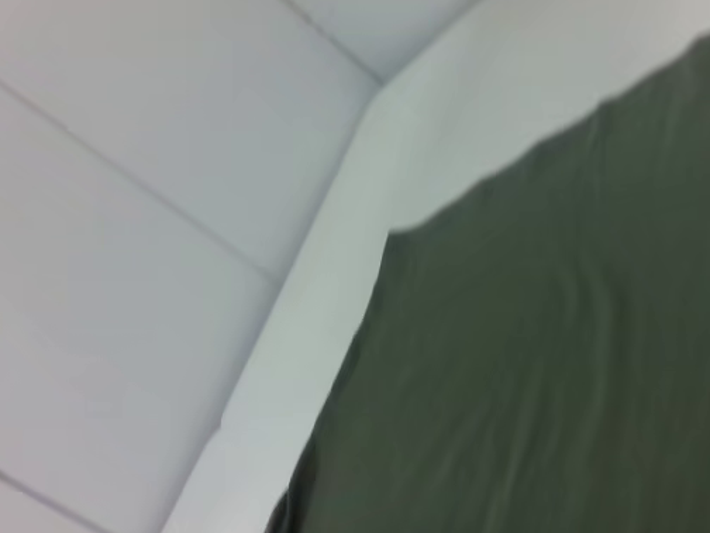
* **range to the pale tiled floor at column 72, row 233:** 1037 millimetres.
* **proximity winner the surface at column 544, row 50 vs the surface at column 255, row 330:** The surface at column 544, row 50.
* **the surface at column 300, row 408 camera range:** 831 millimetres.
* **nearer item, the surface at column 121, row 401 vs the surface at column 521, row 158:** The surface at column 521, row 158.
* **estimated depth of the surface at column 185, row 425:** 1037 millimetres.
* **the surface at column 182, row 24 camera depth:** 1212 millimetres.
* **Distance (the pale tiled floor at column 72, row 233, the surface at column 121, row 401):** 212 millimetres.
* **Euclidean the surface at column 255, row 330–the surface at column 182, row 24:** 446 millimetres.
